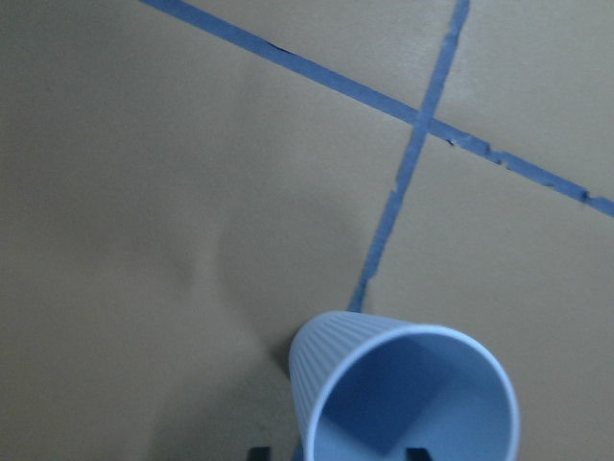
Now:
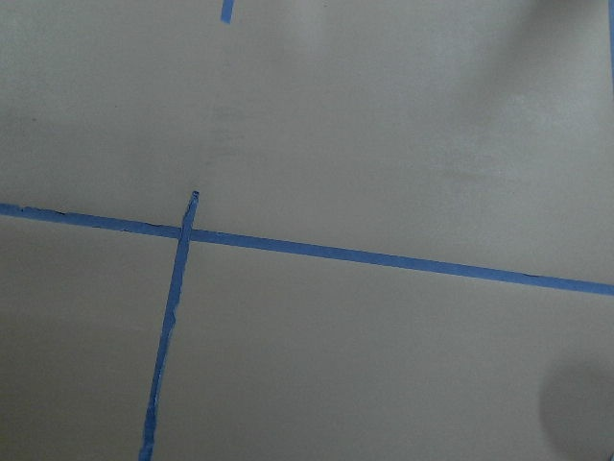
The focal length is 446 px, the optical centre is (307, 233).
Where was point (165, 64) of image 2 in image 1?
out of view
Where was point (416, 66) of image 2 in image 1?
out of view
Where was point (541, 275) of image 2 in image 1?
[297, 51]
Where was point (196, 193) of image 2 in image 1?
out of view
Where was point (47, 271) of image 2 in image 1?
out of view
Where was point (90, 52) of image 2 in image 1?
out of view
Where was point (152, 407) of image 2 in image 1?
out of view
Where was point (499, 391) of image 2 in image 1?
[169, 193]
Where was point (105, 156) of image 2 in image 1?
out of view
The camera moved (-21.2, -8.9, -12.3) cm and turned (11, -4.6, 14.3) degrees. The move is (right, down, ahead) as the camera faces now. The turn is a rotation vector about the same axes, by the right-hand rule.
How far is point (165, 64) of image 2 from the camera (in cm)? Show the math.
Match in image 1: out of view, so can't triangulate
Depth by eye ≈ 40.3 cm
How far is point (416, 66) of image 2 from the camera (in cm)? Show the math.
Match in image 1: out of view, so can't triangulate
Depth by eye ≈ 43.0 cm
